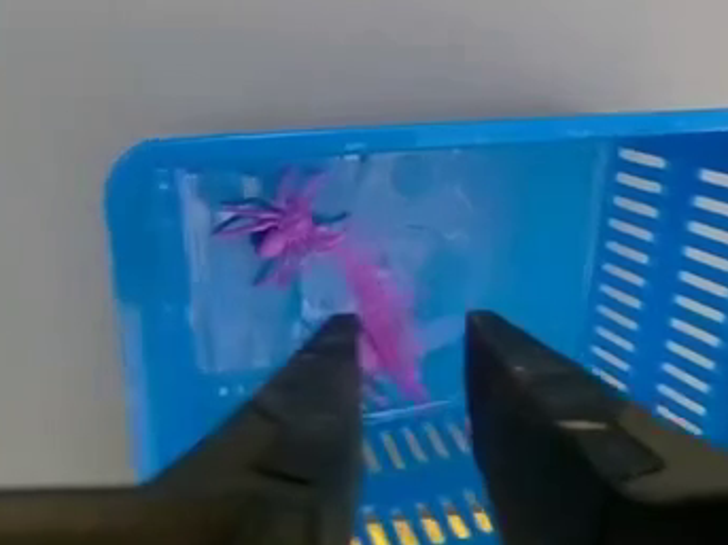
How far from the camera would you say pixel [472, 350] is, in metres?
Answer: ~0.099 metres
Depth ordering question: pixel [85, 11] in front of pixel [266, 189] relative to the camera? Answer yes or no.
Answer: Yes
Range to pixel [85, 18], in metres?
Answer: ~0.146 metres
Pixel [202, 308] is how far from the camera, in metres?
Answer: ~0.177 metres
pixel [659, 60] or pixel [306, 41] nearer to camera
Answer: Pixel [306, 41]
dist pixel [659, 60] to pixel [85, 11], in metres?
Answer: ~0.155 metres
